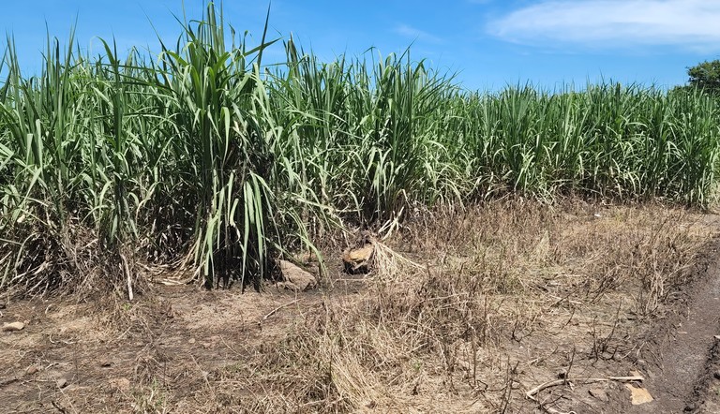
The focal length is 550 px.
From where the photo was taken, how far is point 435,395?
7.10ft

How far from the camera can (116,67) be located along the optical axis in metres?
3.12

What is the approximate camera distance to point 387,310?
2.73m

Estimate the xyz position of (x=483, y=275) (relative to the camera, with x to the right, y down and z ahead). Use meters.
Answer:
(0.74, 0.41, 3.33)

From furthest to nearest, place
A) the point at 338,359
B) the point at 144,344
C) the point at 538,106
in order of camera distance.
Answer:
the point at 538,106 → the point at 144,344 → the point at 338,359

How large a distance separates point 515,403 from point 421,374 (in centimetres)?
38

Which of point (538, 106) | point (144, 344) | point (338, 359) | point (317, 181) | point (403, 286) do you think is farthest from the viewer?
point (538, 106)

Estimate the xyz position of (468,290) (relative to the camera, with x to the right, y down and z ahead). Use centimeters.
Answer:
(60, 47, 309)

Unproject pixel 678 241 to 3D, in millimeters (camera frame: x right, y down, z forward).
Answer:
(2534, 272, 4418)

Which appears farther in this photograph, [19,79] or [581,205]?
[581,205]

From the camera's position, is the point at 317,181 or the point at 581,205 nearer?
the point at 317,181

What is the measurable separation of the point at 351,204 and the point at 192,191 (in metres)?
1.47

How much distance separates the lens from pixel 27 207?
3113 millimetres

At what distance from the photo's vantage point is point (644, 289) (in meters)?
3.46

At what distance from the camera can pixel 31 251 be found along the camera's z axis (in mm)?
3227

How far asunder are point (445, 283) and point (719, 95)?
7595 mm

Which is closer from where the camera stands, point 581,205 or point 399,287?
point 399,287

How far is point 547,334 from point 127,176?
2494 mm

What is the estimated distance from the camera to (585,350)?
265 centimetres

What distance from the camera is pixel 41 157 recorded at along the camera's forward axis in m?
3.03

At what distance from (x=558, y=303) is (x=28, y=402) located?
8.61 feet

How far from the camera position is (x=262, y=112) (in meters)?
3.40

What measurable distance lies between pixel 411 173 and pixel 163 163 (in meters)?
2.01
